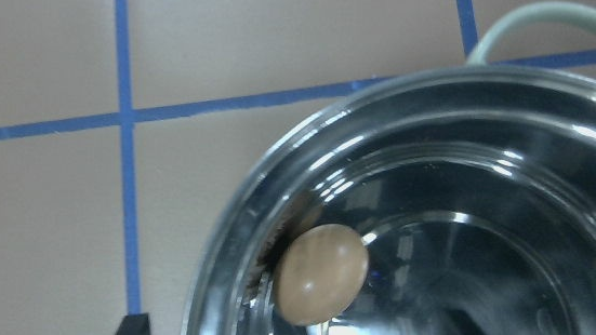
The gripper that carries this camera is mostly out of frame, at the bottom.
how far ahead along the gripper direction is the smooth tan egg at <320, 273>
Use centimeters. Round it.
11

